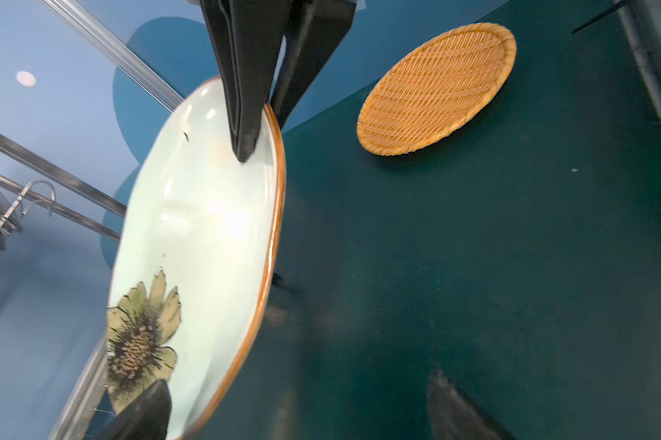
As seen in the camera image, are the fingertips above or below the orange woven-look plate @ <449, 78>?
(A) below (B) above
A
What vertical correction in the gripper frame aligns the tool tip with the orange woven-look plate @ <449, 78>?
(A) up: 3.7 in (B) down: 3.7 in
A
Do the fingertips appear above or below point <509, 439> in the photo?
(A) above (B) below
A
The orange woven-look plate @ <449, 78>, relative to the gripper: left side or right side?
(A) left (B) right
B
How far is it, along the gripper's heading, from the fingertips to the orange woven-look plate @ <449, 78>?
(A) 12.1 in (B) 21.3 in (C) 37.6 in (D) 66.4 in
A
